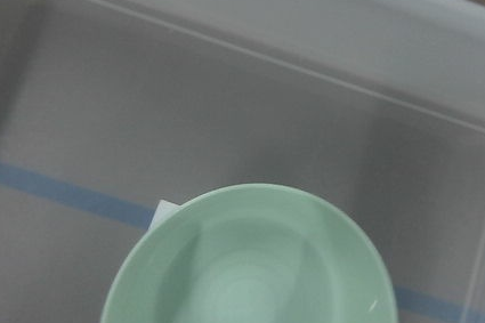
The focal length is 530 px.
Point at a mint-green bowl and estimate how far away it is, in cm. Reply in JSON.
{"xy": [258, 281], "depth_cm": 25.9}
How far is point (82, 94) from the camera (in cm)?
26.1
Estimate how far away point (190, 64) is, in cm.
26.9
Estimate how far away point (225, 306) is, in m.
0.26
